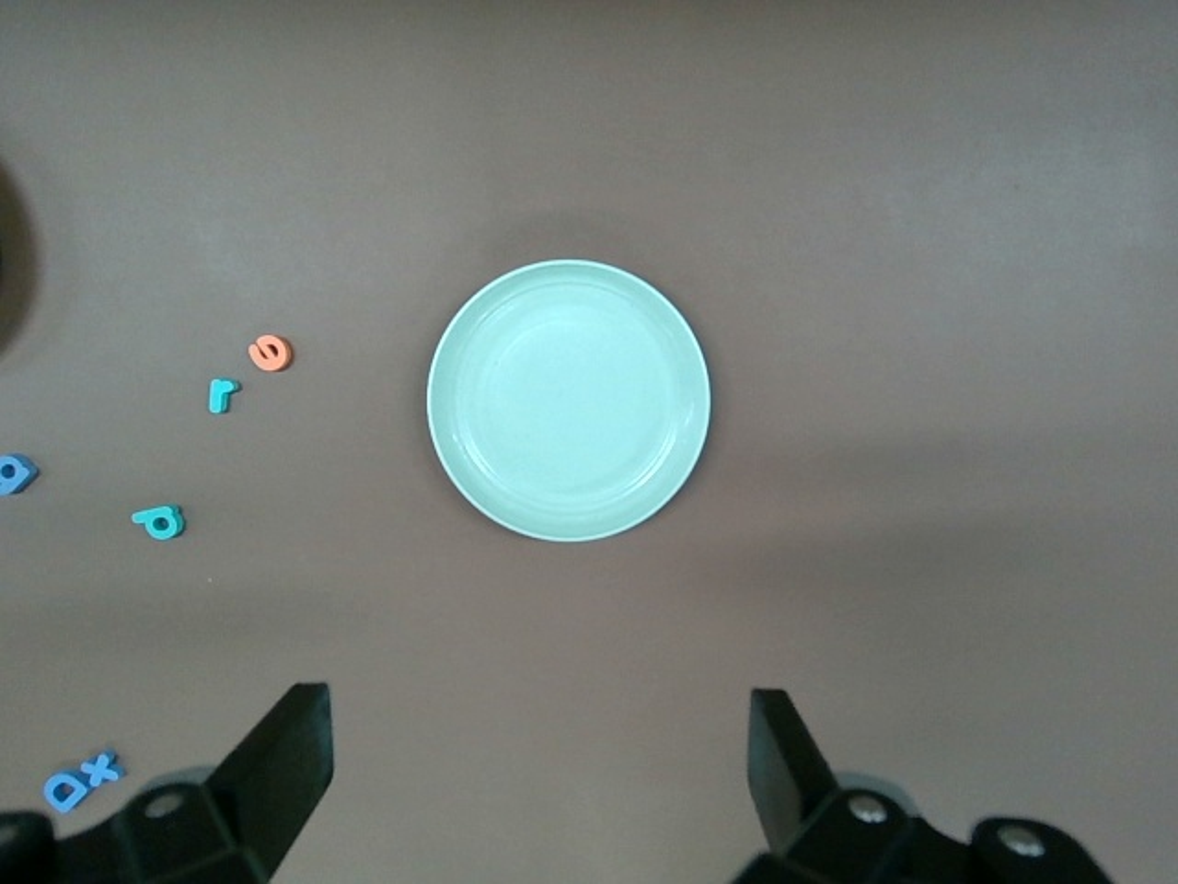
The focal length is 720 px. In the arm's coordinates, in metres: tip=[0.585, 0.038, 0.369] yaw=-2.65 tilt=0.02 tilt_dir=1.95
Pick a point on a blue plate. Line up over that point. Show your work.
Blue plate: at (571, 400)
Going straight down, the gripper lands at: (575, 457)
Gap right in the picture ≈ -0.002 m
Gap up in the picture ≈ 0.043 m
Picture right, in the arm's axes = (cos(yaw), sin(yaw)) = (cos(-2.65), sin(-2.65)) = (-0.882, -0.472)
Picture up, in the arm's axes = (-sin(yaw), cos(yaw)) = (0.472, -0.882)
Move = gap right × picture right + gap up × picture up = -0.002 × (-0.882, -0.472) + 0.043 × (0.472, -0.882) = (0.022, -0.037) m
Target = tip + move = (0.585, 0.038) + (0.022, -0.037) = (0.607, 0.001) m
Distance to move = √(0.022² + (-0.037)²) = 0.043 m
Lined up already (within 0.02 m)? 0.043 ≥ 0.02, so no
